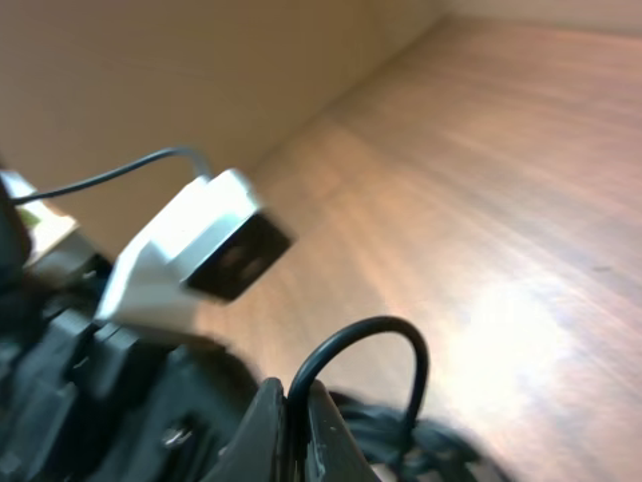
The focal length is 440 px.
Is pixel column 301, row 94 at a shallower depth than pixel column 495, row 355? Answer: no
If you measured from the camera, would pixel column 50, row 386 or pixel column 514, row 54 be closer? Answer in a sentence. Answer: Pixel column 50, row 386 is closer.
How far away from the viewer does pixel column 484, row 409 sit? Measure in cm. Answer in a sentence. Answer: It's about 31.4 centimetres away.
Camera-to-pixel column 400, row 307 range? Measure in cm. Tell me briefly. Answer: Close to 41.3 centimetres.
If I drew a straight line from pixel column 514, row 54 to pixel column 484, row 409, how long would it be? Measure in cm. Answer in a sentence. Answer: It's about 47.5 centimetres.
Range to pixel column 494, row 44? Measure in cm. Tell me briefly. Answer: Around 62.6 centimetres.
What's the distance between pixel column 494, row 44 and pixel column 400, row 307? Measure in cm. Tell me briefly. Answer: approx 43.6 centimetres
